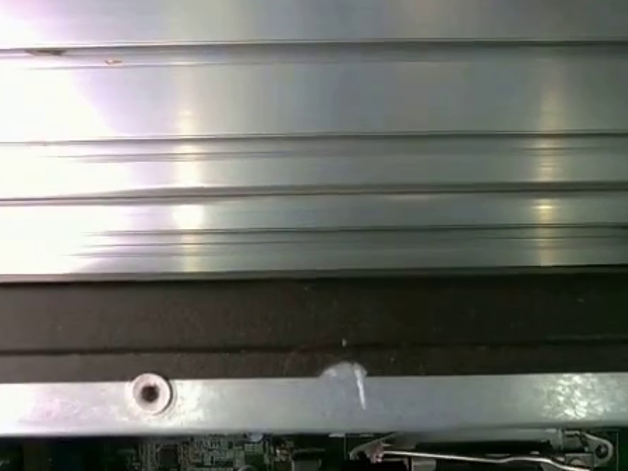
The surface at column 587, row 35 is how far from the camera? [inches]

9.4 in or so.

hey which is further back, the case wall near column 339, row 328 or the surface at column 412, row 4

I think the surface at column 412, row 4.

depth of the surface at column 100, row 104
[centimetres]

That's 24.3 cm.

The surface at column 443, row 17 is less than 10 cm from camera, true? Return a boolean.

false

